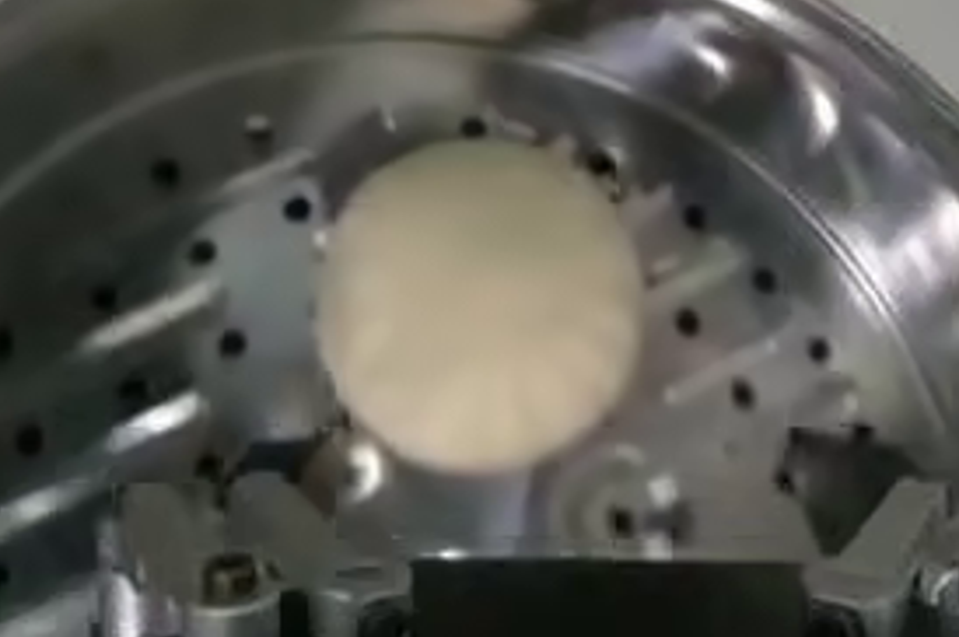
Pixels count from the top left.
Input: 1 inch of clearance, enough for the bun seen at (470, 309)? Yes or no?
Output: No
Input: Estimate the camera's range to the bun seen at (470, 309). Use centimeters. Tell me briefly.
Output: The distance between the lens and the bun seen at (470, 309) is 24.3 centimeters.
